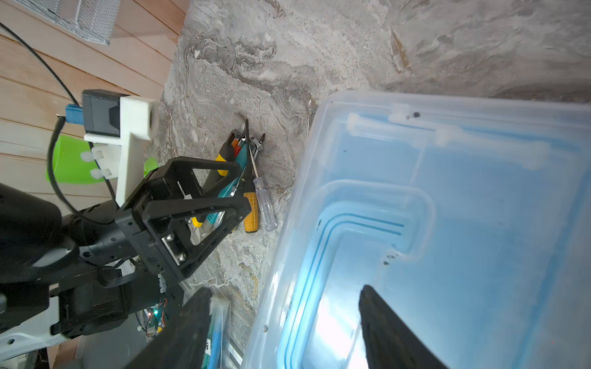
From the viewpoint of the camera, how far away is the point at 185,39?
0.49 meters

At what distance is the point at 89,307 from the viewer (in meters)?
0.29

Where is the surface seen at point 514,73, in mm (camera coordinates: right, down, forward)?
(205, -89, 181)

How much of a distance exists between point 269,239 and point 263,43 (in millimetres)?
305

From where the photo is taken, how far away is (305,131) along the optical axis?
0.29 m

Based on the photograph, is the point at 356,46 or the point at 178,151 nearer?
the point at 356,46

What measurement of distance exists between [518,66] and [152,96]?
710 millimetres

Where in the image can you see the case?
[479,208]

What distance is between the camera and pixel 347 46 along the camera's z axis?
268 mm

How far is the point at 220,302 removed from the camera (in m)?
0.32

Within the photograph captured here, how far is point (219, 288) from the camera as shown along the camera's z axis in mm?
341

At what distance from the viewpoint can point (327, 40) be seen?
0.934 feet

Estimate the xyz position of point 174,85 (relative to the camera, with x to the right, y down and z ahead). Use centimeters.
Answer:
(-25.7, -21.7, 49.7)

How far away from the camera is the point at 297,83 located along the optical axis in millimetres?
304

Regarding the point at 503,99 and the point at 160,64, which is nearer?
the point at 503,99

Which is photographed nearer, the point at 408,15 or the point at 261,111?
the point at 408,15

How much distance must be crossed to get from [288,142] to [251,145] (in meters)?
0.06

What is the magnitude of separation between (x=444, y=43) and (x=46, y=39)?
0.68m
